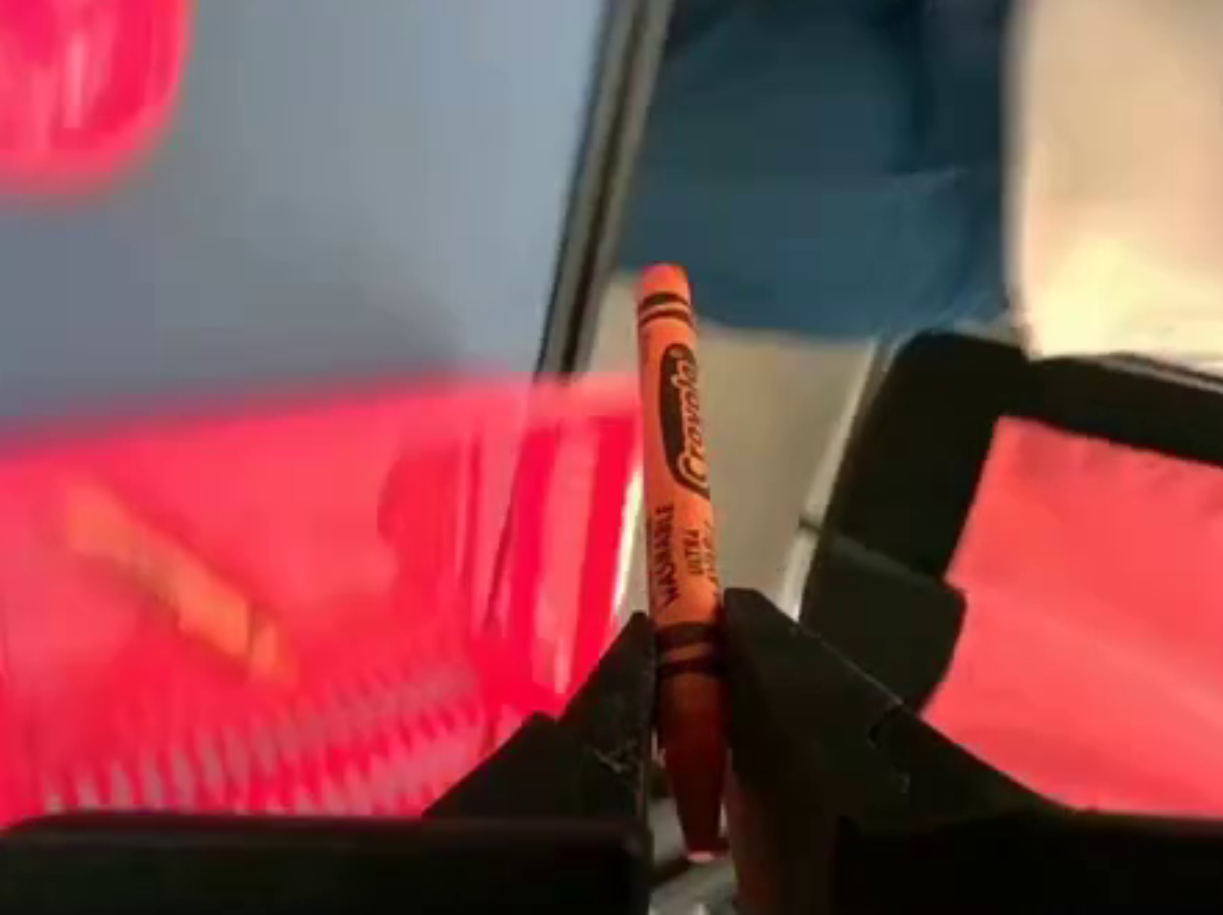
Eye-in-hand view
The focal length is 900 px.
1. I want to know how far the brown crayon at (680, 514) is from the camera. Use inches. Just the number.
4.1
